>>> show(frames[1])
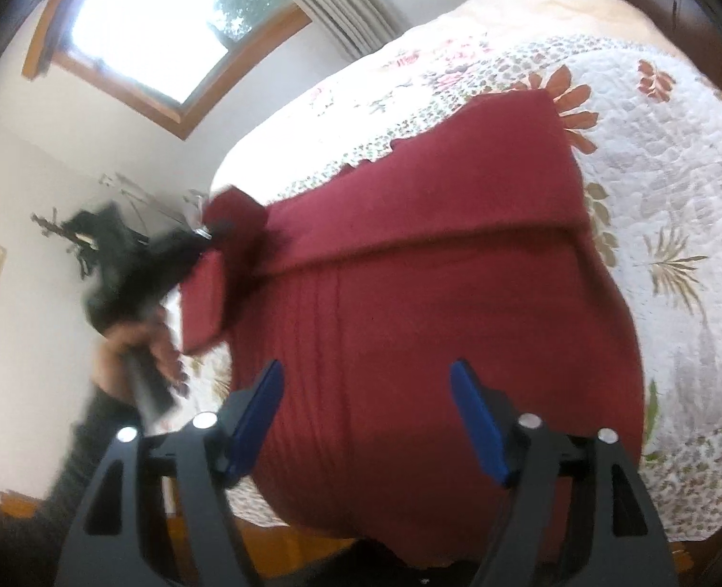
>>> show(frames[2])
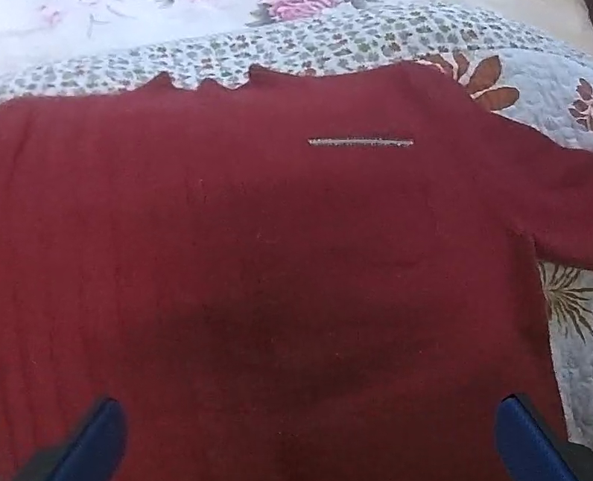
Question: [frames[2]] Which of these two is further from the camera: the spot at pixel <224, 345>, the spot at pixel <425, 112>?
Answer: The spot at pixel <425, 112>

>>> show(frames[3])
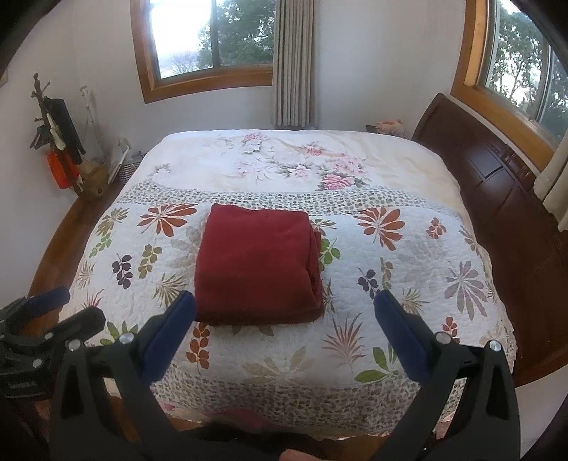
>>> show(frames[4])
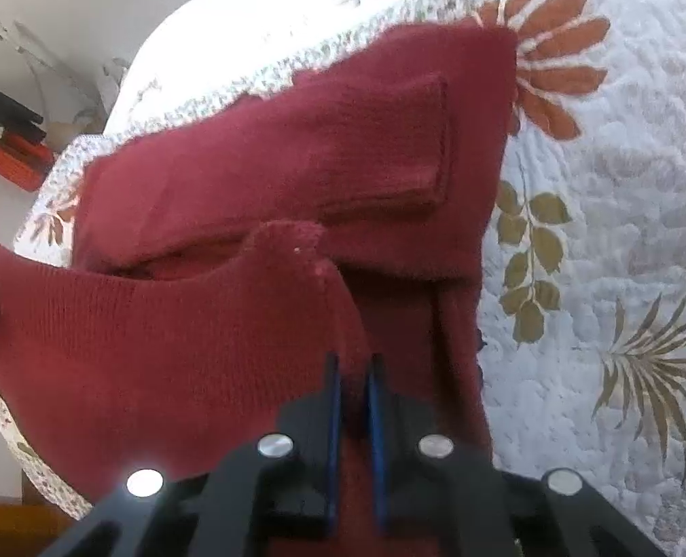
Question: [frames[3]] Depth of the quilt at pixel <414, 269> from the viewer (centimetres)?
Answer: 50.9 centimeters

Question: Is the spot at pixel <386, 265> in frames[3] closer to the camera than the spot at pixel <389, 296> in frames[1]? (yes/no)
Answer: No

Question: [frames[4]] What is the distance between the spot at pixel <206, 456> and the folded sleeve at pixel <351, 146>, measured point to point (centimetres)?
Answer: 17.4 centimeters

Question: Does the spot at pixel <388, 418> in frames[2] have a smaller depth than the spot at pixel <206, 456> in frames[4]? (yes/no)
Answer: No

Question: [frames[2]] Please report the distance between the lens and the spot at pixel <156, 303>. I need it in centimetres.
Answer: 25.7 centimeters

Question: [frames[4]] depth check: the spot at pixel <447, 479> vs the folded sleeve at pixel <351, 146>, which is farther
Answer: The folded sleeve at pixel <351, 146>

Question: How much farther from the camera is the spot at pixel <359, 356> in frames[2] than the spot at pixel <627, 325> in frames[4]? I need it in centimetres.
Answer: 6.9 centimeters

